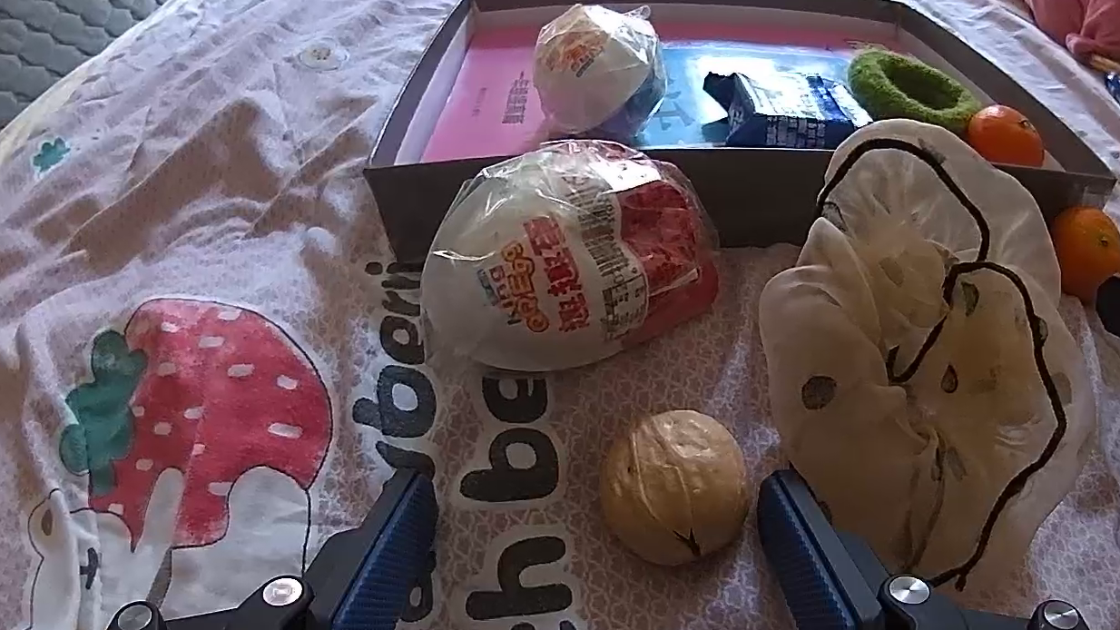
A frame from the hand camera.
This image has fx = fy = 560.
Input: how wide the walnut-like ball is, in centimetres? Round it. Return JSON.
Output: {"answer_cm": 3}
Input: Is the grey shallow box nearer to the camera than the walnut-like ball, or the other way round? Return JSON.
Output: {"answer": "walnut-like ball"}
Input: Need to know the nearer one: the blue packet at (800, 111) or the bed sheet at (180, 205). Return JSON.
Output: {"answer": "blue packet"}
